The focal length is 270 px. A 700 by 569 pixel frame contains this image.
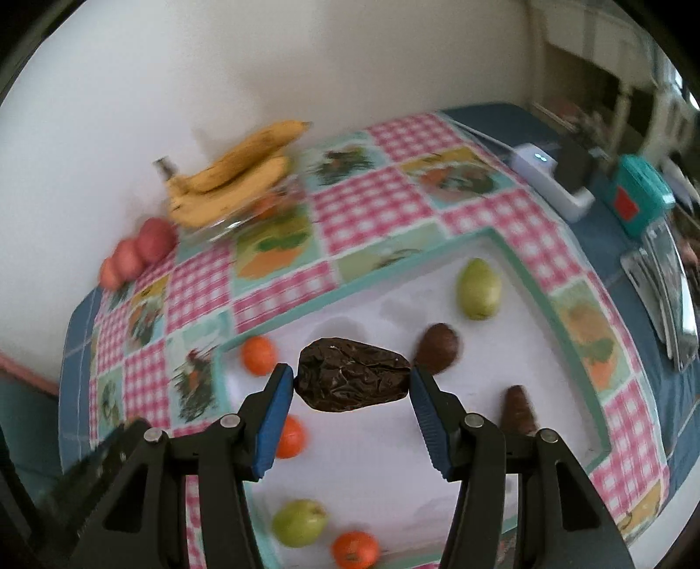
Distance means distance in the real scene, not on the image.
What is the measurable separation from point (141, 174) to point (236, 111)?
20.8 centimetres

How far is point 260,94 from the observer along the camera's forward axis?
30.4 cm

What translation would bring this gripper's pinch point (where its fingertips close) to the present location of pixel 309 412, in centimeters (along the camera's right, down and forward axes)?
(-3.5, 6.0, 8.7)

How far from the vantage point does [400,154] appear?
13.27 inches

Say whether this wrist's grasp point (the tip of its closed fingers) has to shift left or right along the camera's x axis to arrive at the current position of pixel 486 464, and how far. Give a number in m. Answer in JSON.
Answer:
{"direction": "right", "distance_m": 0.033}

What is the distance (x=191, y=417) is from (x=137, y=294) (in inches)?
10.86

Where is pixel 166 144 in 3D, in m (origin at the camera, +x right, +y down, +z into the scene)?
(-0.302, -0.260, 0.313)

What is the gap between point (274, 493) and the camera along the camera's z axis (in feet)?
0.62

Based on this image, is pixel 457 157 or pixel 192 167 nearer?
pixel 457 157

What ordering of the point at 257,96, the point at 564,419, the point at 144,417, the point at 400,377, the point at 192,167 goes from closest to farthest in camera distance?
the point at 400,377 < the point at 564,419 < the point at 144,417 < the point at 257,96 < the point at 192,167

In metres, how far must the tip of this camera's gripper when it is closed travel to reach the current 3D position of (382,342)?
0.10

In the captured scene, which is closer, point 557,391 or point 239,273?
point 557,391

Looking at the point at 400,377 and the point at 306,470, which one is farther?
the point at 306,470

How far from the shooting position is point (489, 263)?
0.23 meters

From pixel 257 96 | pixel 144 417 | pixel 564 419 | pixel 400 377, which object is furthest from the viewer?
pixel 257 96

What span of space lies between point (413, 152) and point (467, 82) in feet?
0.73

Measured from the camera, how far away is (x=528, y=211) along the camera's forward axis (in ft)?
0.78

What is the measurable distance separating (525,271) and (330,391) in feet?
0.63

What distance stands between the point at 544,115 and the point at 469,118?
18.7cm

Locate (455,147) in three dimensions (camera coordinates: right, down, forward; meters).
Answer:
(0.154, -0.221, 0.320)

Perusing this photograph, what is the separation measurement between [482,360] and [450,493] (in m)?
0.11

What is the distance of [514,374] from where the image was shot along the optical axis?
0.18 m

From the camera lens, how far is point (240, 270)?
1.009 ft

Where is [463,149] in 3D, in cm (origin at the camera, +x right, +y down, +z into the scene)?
(16.3, -21.6, 31.5)

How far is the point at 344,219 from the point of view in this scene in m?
0.30

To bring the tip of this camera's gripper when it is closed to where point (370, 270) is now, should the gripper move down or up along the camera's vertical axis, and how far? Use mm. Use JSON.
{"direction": "up", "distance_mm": 66}

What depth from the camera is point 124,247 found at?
0.35 m
